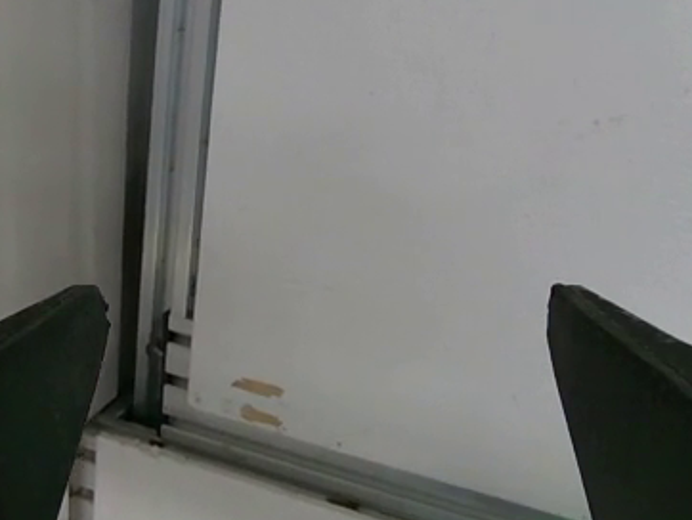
**Question:** What is the Euclidean distance between the surface at column 534, row 440 and the aluminium rail at pixel column 184, row 96, in meters? Digits only.
**Answer:** 0.272

**Question:** distance from camera to the aluminium rail at pixel column 184, row 96, in meters? Digits only.
**Answer:** 0.429

**Question:** How far from the camera would you say the surface at column 633, row 341 is, in meters? Digits only.
**Answer:** 0.108

**Question:** How far away does the surface at column 534, row 440 sit from the point where this was shot, in meters? Digits only.
**Answer:** 0.400

**Question:** If I drew a straight line from the surface at column 364, row 360 to the surface at column 633, row 341, how long would it be, in meters? Digits only.
**Answer:** 0.314

